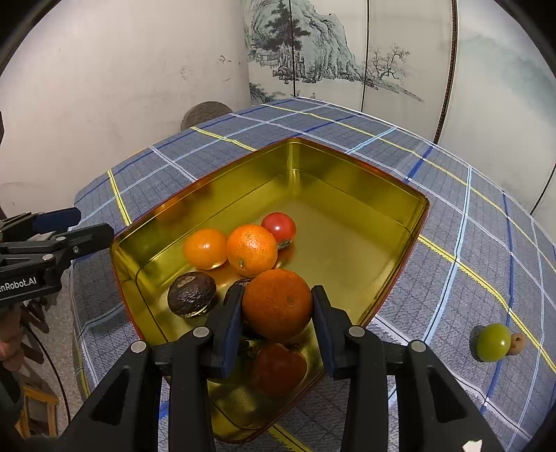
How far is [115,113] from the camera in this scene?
96.0 cm

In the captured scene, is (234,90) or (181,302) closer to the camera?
(181,302)

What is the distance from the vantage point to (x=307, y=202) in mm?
232

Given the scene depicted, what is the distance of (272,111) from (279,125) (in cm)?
11.2

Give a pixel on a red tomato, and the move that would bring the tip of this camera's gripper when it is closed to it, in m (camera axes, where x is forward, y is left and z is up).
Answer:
[279,226], offset (0.046, -0.002, 0.044)

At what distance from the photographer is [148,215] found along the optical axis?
161 mm

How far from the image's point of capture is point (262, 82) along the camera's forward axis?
1.310 meters

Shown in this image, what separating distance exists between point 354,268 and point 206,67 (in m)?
1.754

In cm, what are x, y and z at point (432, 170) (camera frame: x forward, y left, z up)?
(28.4, -26.9, 11.2)

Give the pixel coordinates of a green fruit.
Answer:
(493, 342)

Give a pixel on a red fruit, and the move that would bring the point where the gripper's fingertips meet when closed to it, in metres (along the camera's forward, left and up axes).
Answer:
(278, 368), offset (-0.028, 0.000, -0.037)

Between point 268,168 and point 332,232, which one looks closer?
point 332,232

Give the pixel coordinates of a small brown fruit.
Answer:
(517, 344)

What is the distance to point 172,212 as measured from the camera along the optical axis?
0.590ft

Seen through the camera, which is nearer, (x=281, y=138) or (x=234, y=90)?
(x=281, y=138)

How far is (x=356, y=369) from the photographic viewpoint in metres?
0.058

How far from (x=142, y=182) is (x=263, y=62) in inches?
57.65

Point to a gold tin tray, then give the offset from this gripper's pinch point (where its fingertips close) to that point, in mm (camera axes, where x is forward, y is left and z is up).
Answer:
(347, 194), offset (107, -82, 84)

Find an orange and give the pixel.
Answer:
(278,302)

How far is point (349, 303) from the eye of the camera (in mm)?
155

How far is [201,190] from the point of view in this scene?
19.2 centimetres

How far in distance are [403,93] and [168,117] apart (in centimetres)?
149.2

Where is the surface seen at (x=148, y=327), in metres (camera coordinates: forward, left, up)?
(0.117, 0.087, -0.062)
